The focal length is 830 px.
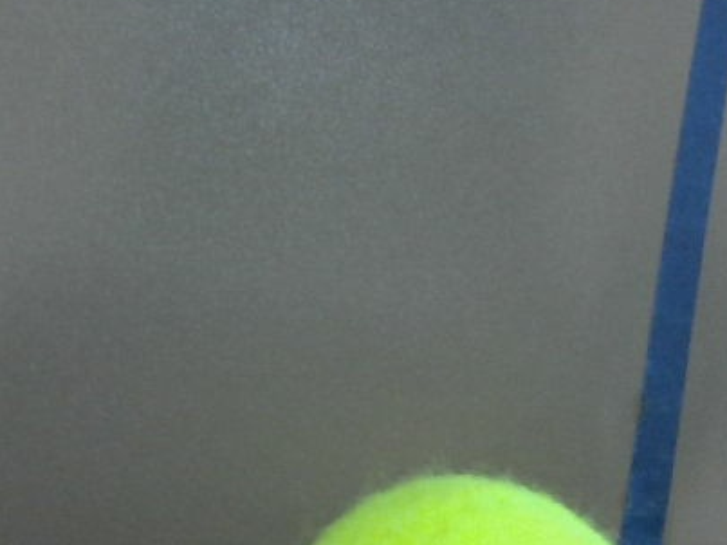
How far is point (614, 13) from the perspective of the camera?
185mm

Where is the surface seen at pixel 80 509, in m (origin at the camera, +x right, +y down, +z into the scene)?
(-0.054, 0.045, 0.165)

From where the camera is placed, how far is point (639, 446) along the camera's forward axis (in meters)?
0.18

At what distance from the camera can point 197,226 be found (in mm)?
170

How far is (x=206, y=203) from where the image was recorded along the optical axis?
6.69 inches

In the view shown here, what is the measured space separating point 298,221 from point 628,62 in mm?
84

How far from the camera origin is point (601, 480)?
0.593 feet

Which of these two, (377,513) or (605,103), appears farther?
(605,103)

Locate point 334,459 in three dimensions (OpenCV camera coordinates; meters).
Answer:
(-0.006, 0.038, 0.172)

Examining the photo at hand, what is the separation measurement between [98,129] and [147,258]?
28 mm

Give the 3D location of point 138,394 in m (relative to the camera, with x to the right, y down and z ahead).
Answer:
(-0.044, 0.024, 0.167)

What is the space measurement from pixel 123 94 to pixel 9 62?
0.073 feet

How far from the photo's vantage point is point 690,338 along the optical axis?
0.18 m

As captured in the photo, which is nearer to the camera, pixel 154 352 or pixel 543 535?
pixel 543 535

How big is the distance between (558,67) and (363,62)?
4.4cm

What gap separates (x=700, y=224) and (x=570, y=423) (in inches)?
2.14

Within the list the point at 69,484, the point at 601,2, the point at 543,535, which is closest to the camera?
the point at 543,535

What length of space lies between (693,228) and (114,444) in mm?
132

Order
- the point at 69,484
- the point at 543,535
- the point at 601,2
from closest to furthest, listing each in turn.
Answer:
1. the point at 543,535
2. the point at 69,484
3. the point at 601,2

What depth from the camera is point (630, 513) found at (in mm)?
181

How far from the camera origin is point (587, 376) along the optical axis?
0.595 feet

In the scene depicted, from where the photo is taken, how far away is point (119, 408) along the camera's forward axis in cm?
16.6
